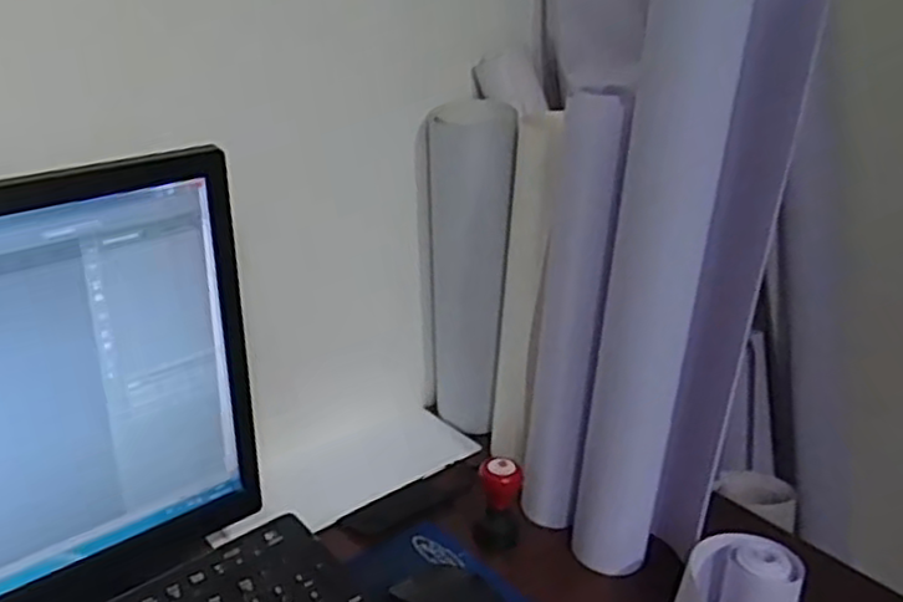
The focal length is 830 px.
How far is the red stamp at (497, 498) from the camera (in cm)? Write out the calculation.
Edge pixels: (501, 457), (494, 552)
Real size ≈ 8.1 cm
Size in the image = √((501 − 494)² + (552 − 457)²) = 95 px
Depth = focal length × real size / size in the image = 830 × 8.1 / 95 = 70.8 cm
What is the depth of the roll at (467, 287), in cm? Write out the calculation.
Edge pixels: (471, 97), (443, 421)
Real size ≈ 31.9 cm
Size in the image = √((471 − 443)² + (421 − 97)²) = 325 px
Depth = focal length × real size / size in the image = 830 × 31.9 / 325 = 81.5 cm
